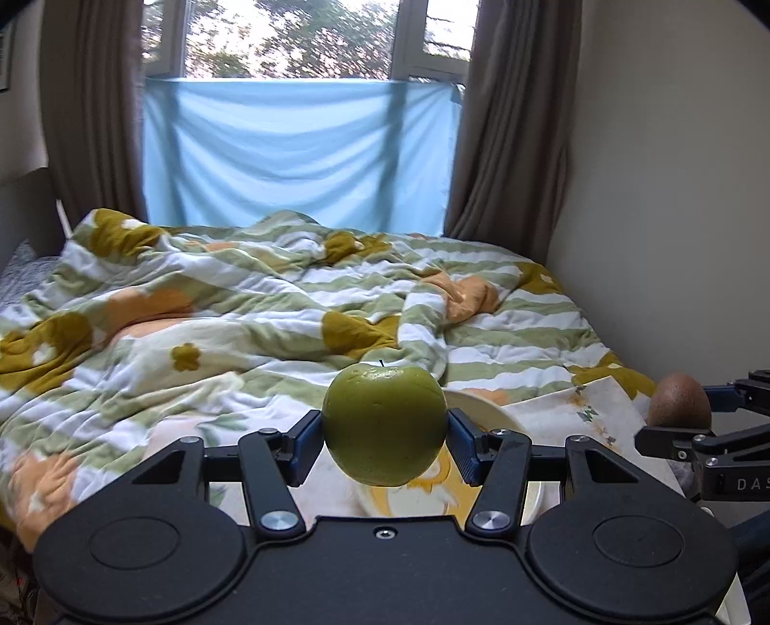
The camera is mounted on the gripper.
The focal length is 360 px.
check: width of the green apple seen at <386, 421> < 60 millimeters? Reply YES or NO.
YES

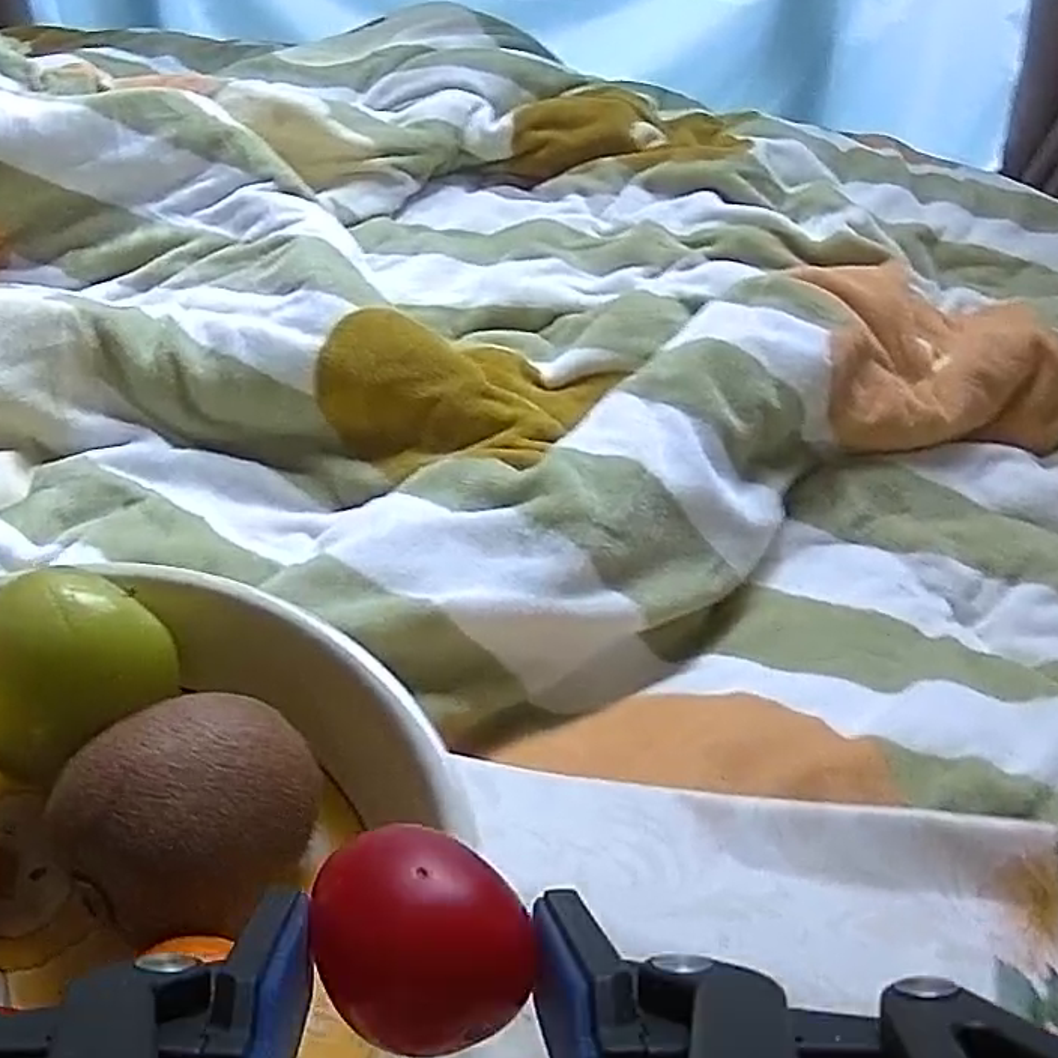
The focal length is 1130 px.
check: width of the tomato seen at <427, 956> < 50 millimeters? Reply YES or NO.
YES

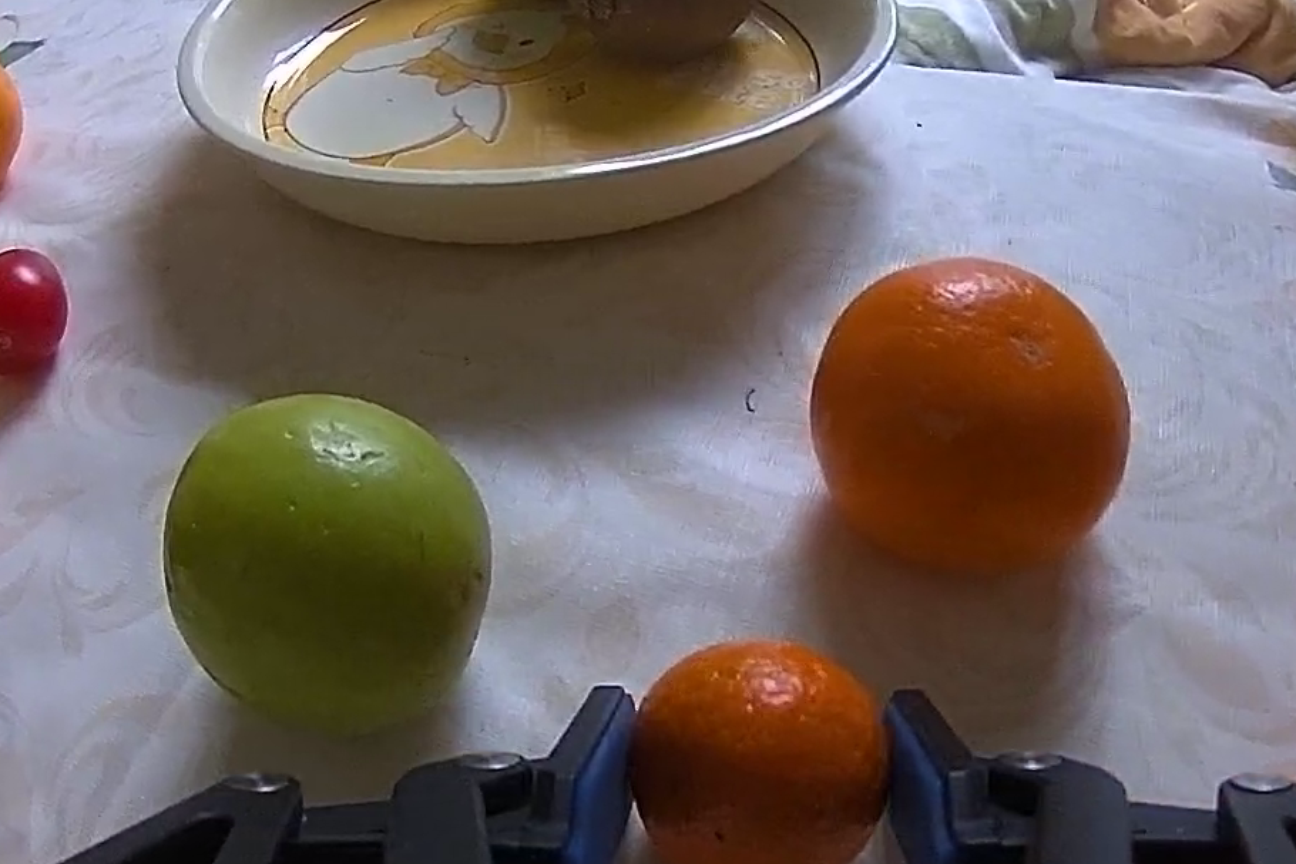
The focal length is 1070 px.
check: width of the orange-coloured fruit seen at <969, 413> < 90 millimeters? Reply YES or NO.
YES

